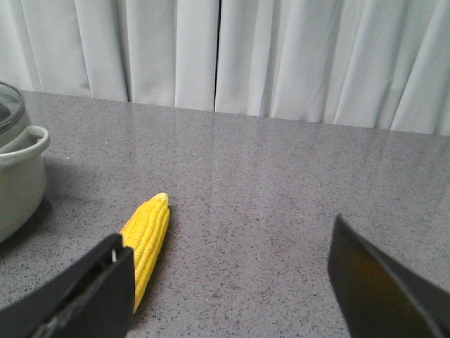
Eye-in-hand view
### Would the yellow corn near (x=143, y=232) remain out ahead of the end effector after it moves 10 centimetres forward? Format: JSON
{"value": true}

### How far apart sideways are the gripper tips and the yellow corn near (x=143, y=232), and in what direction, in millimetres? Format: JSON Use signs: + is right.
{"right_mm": -89}

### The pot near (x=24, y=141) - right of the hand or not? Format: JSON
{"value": false}

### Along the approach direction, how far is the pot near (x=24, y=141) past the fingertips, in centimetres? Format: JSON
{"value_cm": 26.1}

